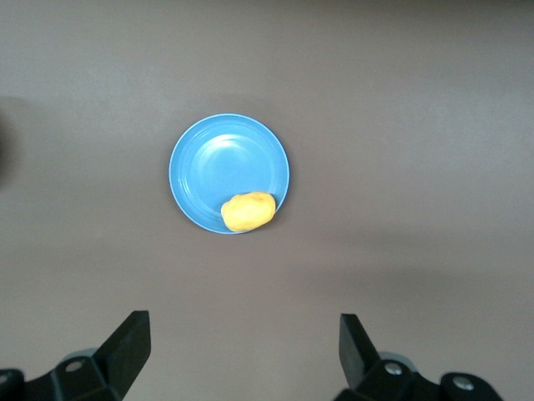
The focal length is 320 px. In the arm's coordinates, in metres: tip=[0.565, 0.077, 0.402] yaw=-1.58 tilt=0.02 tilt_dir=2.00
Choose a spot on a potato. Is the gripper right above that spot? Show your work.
Potato: pixel (249, 210)
Spot straight below the gripper: (263, 211)
Error right in the image ≈ -0.023 m
Error up in the image ≈ 0.003 m
Image right, in the arm's axes = (cos(yaw), sin(yaw)) = (cos(-1.58), sin(-1.58)) = (-0.009, -1.000)
Image up, in the arm's axes = (-sin(yaw), cos(yaw)) = (1.000, -0.009)
Move = error right * image right + error up * image up = -0.023 * (-0.009, -1.000) + 0.003 * (1.000, -0.009) = (0.003, 0.023) m
New position = tip + move = (0.565, 0.077) + (0.003, 0.023) = (0.568, 0.100) m
Distance to move = sqrt(0.003^2 + 0.023^2) = 0.023 m
Lined up (within 0.02 m)? 0.023 >= 0.02, so no
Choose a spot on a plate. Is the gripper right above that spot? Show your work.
Plate: pixel (229, 154)
Spot straight below the gripper: (263, 211)
Error right in the image ≈ -0.059 m
Error up in the image ≈ 0.092 m
Image right, in the arm's axes = (cos(yaw), sin(yaw)) = (cos(-1.58), sin(-1.58)) = (-0.009, -1.000)
Image up, in the arm's axes = (-sin(yaw), cos(yaw)) = (1.000, -0.009)
Move = error right * image right + error up * image up = -0.059 * (-0.009, -1.000) + 0.092 * (1.000, -0.009) = (0.093, 0.058) m
New position = tip + move = (0.565, 0.077) + (0.093, 0.058) = (0.658, 0.135) m
Distance to move = sqrt(0.093^2 + 0.058^2) = 0.110 m
Lined up (within 0.02 m)? 0.110 >= 0.02, so no
